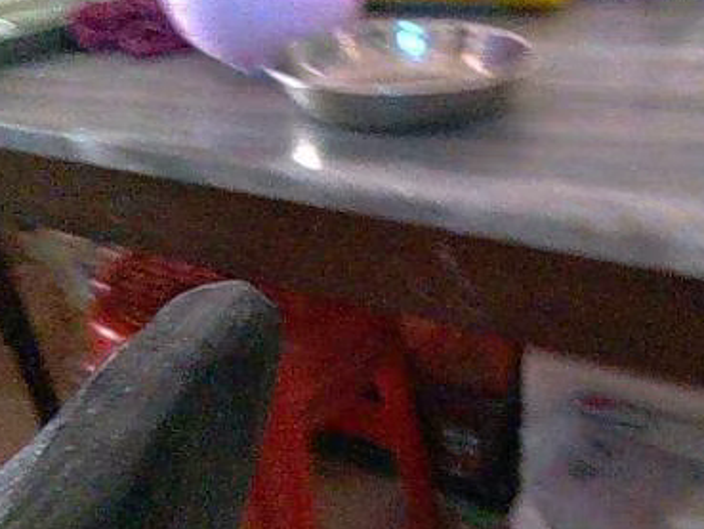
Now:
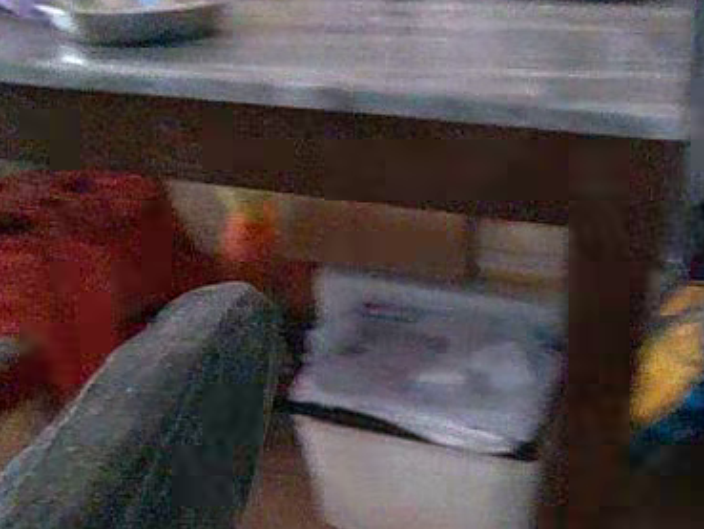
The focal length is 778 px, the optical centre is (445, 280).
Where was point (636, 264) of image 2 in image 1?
out of view
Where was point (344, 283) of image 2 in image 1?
[555, 365]
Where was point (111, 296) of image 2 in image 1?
[302, 397]
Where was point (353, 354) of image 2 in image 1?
[583, 476]
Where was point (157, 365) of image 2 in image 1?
on the gripper
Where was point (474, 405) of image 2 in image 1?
out of view
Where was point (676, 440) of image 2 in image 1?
out of view
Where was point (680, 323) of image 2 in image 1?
out of view
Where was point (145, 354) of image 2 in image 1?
on the gripper
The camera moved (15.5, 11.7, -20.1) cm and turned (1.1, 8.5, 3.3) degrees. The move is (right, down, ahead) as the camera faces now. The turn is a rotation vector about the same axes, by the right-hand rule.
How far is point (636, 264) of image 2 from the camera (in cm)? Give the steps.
Same point in image 1: out of view, so can't triangulate
Depth by eye ≈ 53.9 cm
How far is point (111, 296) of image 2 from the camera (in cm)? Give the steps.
Same point in image 1: (302, 397)
Lens distortion: small
With the camera's turn undone = (302, 397) rotated by (-1.1, -8.5, -3.3) degrees = (186, 429)
Disparity in y = 429 - 296 = 133 px
Pixels from centre = 429 - 280 = 149 px
Depth = (focal length × move down - pixels from centre × move ahead) / disparity = (778 × 11.7 - 149 × (-20.1)) / 133 = (9102.6 - (-2994.9)) / 133 = 12097.5 / 133 = 91.0 cm
